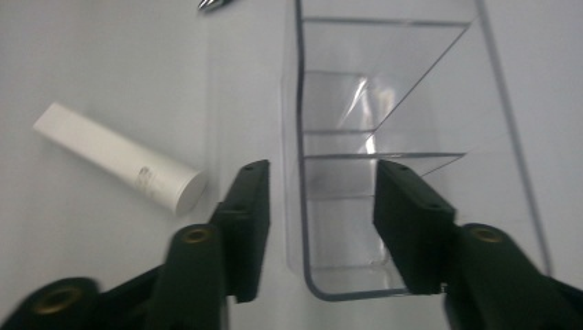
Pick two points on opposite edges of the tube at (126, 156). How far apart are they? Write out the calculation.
Physical span ≈ 9.3 cm
Edges: (46, 108), (198, 199)
Span in pixels = √((198 - 46)² + (199 - 108)²) = 177 px
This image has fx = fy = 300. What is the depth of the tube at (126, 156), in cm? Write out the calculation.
Depth = focal length · physical span / span in pixels = 300 · 9.3 / 177 = 15.8 cm
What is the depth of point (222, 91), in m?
0.192
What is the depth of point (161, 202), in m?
0.152
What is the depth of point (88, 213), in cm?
16.4
